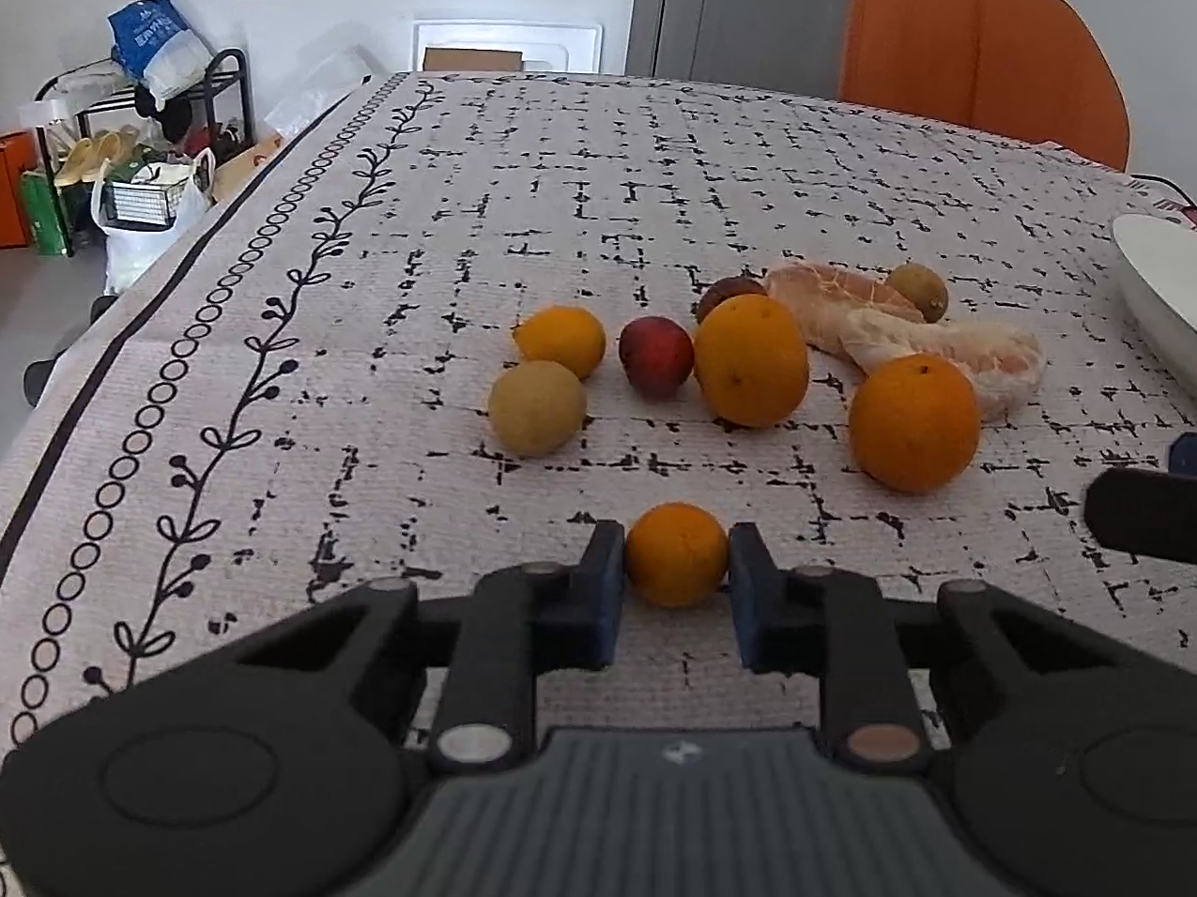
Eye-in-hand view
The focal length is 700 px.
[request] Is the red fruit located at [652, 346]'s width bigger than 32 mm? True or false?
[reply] False
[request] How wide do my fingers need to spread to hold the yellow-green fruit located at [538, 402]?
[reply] Approx. 27 mm
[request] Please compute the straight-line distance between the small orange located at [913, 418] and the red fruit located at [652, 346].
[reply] Approx. 80 mm
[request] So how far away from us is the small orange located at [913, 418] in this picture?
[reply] Approx. 190 mm
